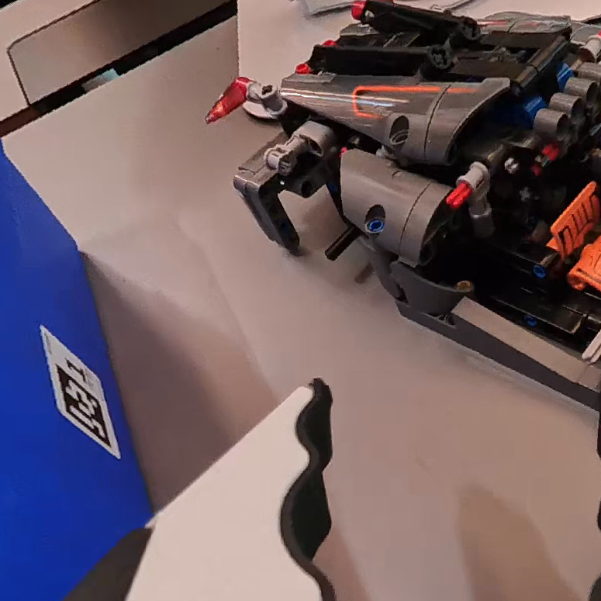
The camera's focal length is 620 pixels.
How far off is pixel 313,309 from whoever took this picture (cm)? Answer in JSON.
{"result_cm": 25.8}
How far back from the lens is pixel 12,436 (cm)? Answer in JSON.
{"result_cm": 16.2}
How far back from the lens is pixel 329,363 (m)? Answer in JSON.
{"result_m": 0.236}
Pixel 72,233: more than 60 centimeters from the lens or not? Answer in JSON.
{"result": false}
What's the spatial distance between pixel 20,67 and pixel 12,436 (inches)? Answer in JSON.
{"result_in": 15.6}
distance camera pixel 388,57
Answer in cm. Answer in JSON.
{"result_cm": 23.0}
